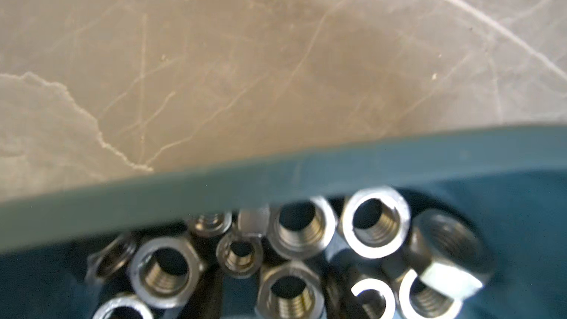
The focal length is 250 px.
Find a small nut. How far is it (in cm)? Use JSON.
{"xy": [164, 284], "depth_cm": 8.9}
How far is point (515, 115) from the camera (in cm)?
10.1
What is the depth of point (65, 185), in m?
0.096
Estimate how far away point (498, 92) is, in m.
0.100
